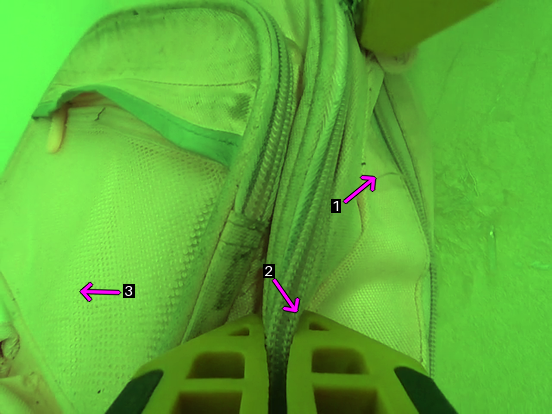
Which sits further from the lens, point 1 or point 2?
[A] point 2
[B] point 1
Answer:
B
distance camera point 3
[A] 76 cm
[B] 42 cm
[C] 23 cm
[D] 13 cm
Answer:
D
